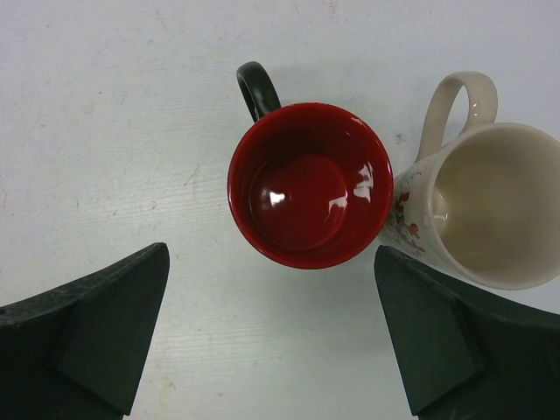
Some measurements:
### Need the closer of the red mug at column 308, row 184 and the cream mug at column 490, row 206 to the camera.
The cream mug.

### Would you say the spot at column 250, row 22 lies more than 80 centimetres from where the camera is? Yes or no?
No.

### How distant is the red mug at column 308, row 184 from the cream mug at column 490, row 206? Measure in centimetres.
14.4 centimetres.

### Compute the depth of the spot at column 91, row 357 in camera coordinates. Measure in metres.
0.086 metres.

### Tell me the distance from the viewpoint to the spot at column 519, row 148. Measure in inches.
8.0 inches.

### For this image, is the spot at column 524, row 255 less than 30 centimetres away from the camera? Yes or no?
Yes.

